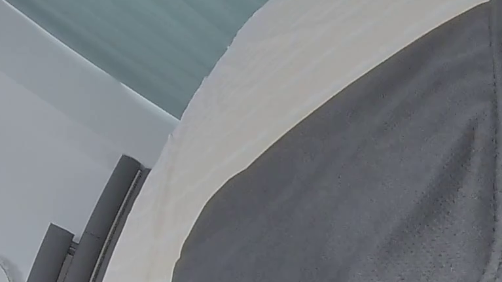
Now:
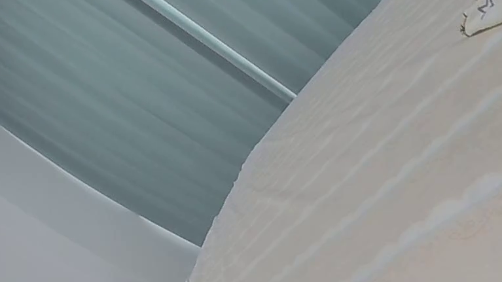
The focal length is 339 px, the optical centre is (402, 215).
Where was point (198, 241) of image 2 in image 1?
[180, 110]
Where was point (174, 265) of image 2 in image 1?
[153, 134]
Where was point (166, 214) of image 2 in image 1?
[150, 84]
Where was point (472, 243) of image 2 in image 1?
hidden
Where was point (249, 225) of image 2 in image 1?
[249, 66]
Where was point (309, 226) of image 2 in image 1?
[323, 39]
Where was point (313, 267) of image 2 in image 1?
[326, 63]
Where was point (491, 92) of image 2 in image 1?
out of view
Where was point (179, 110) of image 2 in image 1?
out of view
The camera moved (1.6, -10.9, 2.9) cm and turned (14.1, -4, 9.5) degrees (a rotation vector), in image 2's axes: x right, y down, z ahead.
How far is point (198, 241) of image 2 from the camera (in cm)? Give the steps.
Match in image 1: (180, 110)
Lens distortion: too large to triangulate
Depth ~ 235.5 cm
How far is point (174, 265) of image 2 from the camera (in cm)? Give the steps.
Match in image 1: (153, 134)
Lens distortion: too large to triangulate
Depth ~ 219.1 cm
